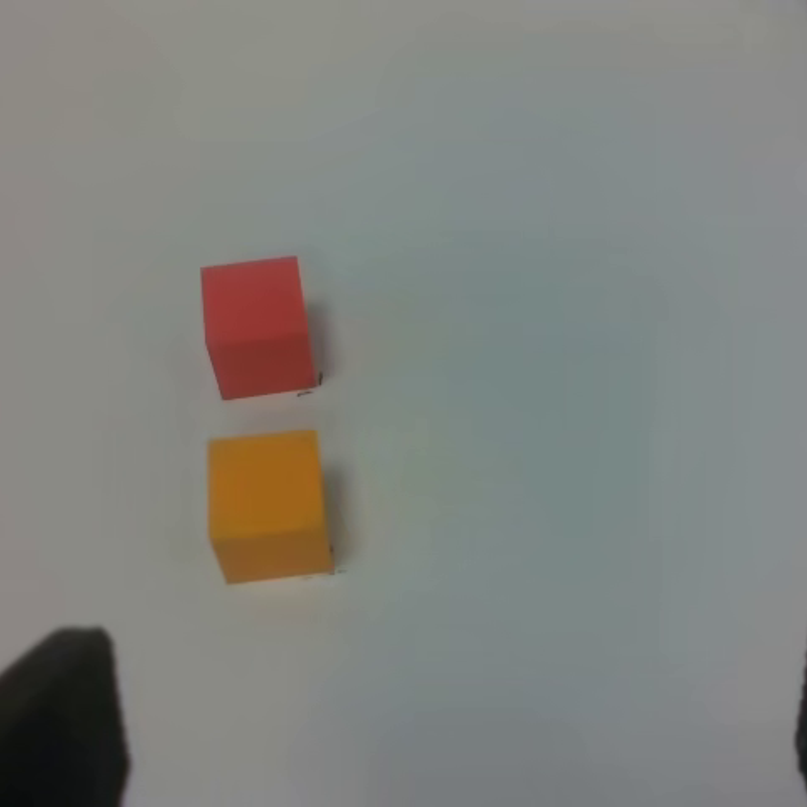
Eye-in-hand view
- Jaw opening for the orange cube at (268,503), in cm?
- Approximately 4.0 cm
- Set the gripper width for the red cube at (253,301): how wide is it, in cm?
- Approximately 4.0 cm
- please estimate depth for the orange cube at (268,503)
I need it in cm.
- Approximately 35.4 cm
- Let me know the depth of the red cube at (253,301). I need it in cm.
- Approximately 40.3 cm
